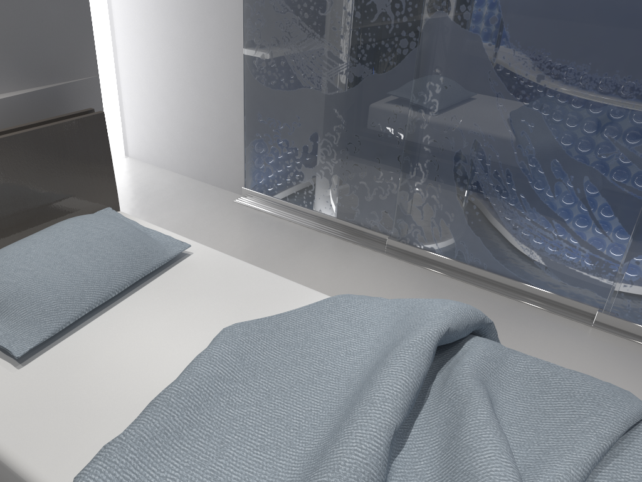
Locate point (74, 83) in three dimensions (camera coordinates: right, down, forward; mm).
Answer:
(-1000, -639, 2254)

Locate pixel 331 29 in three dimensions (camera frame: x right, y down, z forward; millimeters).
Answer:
(51, -1039, 2731)

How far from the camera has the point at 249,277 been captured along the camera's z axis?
76.1 inches

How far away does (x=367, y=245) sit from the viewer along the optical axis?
304 cm

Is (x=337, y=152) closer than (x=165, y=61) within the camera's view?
Yes

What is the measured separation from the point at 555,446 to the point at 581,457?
6 cm

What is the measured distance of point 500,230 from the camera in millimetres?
2633

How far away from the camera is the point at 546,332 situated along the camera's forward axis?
2461mm

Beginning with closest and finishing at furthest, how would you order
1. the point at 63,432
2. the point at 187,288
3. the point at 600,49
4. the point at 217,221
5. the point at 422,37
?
1. the point at 63,432
2. the point at 187,288
3. the point at 600,49
4. the point at 422,37
5. the point at 217,221

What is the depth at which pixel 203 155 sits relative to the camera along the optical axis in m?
3.58

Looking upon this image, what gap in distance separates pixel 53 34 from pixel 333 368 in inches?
65.9

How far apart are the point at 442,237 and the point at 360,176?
0.54m

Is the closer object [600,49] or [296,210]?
[600,49]

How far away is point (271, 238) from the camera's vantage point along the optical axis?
10.1ft

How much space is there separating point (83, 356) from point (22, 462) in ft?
1.15

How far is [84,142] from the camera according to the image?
2137mm

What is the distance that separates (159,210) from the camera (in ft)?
10.7

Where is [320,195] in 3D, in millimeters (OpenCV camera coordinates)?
(-5, -259, 3163)

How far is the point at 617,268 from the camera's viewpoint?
2413 millimetres

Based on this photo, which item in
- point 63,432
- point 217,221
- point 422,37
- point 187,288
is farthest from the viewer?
point 217,221

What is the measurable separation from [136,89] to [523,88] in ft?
8.18

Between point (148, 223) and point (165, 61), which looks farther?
point (165, 61)

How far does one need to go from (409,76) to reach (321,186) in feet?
2.65
